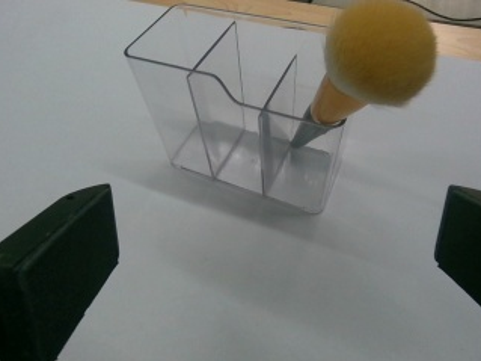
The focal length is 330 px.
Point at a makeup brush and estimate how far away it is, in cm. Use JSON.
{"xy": [380, 52], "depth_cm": 8.8}
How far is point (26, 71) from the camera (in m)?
0.362
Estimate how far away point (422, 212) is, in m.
0.225
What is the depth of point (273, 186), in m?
0.225
